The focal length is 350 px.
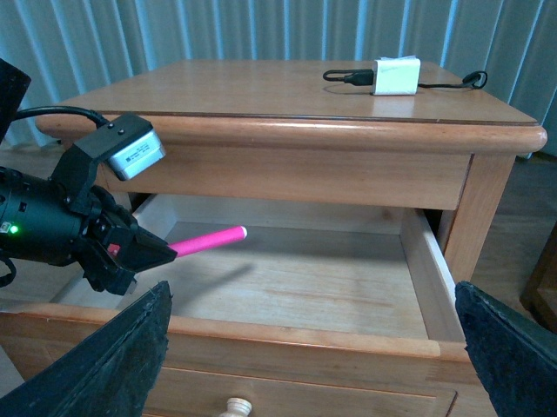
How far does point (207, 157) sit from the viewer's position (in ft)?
1.132

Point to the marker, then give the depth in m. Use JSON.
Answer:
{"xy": [210, 241], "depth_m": 0.329}

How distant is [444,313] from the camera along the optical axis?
30.5 centimetres

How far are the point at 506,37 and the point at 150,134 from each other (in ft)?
4.739

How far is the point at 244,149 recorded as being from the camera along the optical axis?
33.5cm

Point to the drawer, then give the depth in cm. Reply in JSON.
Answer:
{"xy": [287, 344], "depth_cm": 21.8}

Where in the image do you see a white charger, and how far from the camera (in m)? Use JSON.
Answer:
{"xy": [396, 76], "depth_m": 0.361}

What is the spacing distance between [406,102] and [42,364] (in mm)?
400

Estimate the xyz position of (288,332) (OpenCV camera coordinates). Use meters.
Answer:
(0.006, 0.078, 0.224)

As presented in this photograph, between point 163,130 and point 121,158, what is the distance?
90 mm

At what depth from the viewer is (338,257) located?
45.3cm

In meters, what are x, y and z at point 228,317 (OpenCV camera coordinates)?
(-0.054, 0.112, 0.370)

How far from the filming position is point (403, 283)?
1.340 ft

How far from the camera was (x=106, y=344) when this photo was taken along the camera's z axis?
7.2cm

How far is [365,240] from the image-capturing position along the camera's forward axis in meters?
0.483

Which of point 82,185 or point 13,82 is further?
point 82,185

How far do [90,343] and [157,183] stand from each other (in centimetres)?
31.9

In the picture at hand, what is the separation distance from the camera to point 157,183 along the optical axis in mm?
371

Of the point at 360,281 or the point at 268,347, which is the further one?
the point at 360,281

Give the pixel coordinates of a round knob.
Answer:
[232, 407]
